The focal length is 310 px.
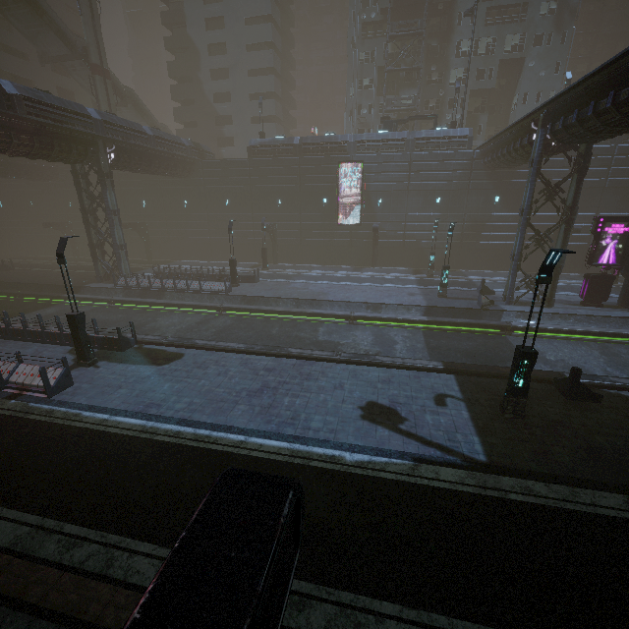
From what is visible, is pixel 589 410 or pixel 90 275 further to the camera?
pixel 90 275

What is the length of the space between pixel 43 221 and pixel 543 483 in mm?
60325

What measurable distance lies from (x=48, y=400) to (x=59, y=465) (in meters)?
4.18

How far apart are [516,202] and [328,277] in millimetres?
20594

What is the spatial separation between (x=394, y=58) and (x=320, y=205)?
2308 cm

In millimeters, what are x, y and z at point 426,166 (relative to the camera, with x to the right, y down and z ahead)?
(11527, -15285, 32500)

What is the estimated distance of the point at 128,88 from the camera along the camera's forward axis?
4300cm

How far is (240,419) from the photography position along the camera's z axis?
1062 cm

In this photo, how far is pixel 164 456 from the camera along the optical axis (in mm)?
9047

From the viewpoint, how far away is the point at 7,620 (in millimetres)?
5484

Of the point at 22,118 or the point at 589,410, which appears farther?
the point at 22,118

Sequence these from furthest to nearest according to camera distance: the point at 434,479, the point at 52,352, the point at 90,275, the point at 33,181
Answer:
the point at 33,181 > the point at 90,275 > the point at 52,352 > the point at 434,479

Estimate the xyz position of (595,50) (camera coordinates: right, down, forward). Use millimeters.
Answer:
(48401, -45519, 54250)

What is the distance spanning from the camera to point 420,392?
12.1 meters

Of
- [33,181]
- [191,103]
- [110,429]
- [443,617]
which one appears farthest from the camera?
[191,103]

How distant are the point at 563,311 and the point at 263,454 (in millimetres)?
22360

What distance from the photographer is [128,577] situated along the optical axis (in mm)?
6125

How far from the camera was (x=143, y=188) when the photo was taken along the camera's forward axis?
39938 mm

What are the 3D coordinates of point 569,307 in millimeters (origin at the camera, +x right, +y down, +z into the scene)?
(17879, -517, 22047)

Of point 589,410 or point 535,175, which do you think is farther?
point 535,175

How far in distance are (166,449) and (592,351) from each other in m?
22.0

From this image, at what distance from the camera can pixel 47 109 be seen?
20828 mm

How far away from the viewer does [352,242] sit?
3653 cm
